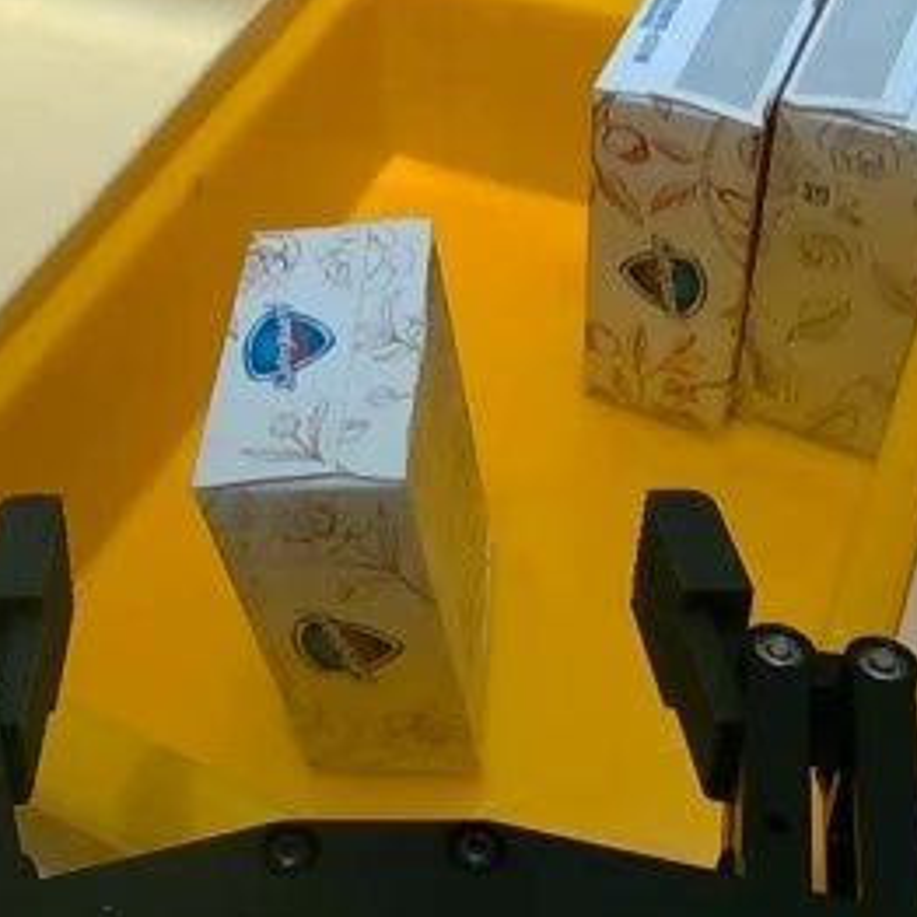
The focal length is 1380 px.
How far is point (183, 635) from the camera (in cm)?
32.0
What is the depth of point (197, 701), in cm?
30.8
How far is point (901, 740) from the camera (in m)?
0.138
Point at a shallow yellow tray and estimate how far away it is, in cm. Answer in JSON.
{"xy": [425, 85], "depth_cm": 40.2}
